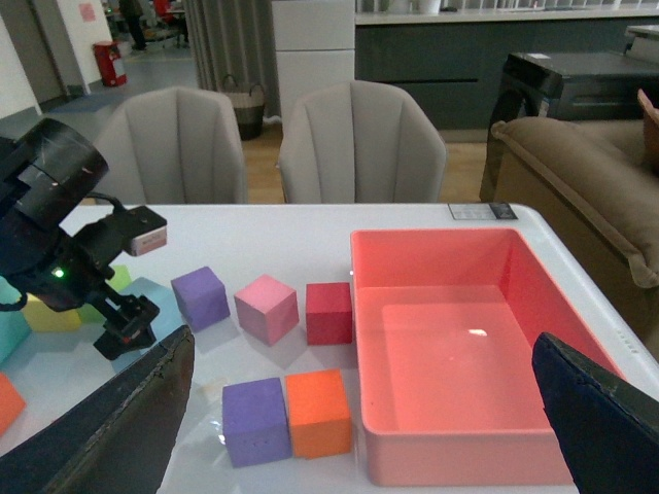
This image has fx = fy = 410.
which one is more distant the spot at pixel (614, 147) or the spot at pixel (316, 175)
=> the spot at pixel (614, 147)
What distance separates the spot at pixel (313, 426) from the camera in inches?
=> 15.7 in
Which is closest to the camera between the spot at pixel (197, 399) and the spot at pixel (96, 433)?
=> the spot at pixel (96, 433)
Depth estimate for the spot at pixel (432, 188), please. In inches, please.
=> 41.7 in
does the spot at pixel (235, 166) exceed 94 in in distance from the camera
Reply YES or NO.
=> NO
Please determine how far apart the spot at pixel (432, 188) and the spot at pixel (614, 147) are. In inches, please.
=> 27.5 in
